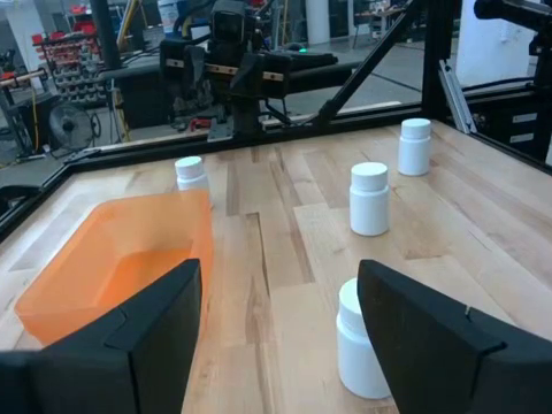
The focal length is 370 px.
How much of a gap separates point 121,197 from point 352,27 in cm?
381.0

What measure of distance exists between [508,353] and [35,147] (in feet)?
11.700

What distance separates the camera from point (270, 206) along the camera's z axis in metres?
0.450

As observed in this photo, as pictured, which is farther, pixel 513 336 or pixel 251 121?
pixel 251 121

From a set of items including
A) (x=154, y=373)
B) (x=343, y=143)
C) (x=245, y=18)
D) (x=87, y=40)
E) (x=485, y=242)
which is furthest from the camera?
(x=87, y=40)

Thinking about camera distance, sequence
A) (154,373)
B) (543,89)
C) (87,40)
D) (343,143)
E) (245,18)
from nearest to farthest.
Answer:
(154,373)
(245,18)
(343,143)
(543,89)
(87,40)

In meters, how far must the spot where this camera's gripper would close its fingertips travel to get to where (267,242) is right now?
0.279

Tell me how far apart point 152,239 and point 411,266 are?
0.871 ft

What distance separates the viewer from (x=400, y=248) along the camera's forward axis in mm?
360

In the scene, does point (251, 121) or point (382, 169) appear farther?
point (251, 121)

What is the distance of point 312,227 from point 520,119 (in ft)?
1.874

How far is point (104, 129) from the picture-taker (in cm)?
303.8

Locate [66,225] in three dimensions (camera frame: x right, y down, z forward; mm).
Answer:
(-285, 26, 482)

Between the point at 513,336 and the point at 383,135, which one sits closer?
the point at 513,336

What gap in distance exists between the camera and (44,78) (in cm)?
304.8

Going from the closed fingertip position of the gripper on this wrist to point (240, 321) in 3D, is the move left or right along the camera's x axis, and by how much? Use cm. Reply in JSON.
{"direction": "left", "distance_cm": 3.0}

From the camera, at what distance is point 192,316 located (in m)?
0.090

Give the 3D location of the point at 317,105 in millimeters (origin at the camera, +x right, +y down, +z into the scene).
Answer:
(84, -209, 777)

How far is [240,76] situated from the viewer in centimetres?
51.0

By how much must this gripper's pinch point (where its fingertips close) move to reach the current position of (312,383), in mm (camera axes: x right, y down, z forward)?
(22, 97, 138)

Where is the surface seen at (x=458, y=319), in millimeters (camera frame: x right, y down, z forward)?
(34, 21, 72)

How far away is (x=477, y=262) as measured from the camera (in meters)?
0.336

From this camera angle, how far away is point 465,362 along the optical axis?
0.212ft

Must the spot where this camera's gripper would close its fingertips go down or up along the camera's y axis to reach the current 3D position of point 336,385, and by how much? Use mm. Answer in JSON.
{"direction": "down", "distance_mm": 97}

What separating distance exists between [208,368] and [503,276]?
0.247 m

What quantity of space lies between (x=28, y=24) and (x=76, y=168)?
358.6cm

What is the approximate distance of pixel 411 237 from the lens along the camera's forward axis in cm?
37.5
